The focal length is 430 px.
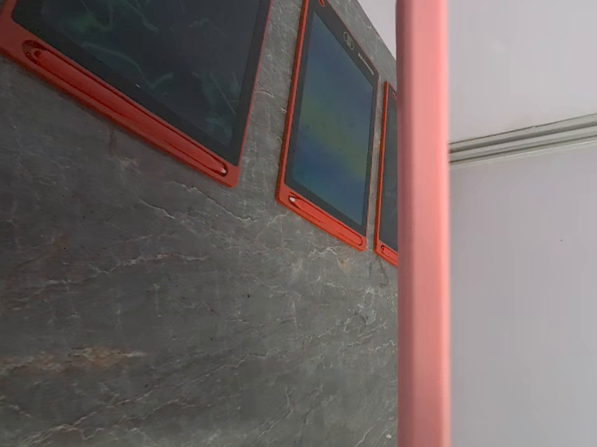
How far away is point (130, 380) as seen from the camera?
0.265m

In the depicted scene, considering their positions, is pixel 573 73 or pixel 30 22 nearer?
pixel 30 22

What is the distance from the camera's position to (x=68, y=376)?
24.3 cm

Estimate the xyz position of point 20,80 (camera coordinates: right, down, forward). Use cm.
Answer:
(-12.4, -6.1, 24.6)

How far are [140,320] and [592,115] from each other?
2.409 ft

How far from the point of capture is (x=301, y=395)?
36.9 centimetres

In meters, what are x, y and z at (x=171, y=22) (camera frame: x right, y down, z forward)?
(-0.075, -0.120, 0.312)

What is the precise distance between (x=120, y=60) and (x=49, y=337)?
145 millimetres

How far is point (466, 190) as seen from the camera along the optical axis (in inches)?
30.70

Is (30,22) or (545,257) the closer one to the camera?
(30,22)

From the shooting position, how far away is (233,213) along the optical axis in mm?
335

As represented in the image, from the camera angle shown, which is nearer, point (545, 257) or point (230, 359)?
point (230, 359)

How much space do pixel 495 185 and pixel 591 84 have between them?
228mm

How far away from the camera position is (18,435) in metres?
0.225

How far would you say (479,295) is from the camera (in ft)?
2.315

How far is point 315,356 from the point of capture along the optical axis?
0.390 meters

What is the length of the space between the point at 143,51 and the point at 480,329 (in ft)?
2.043
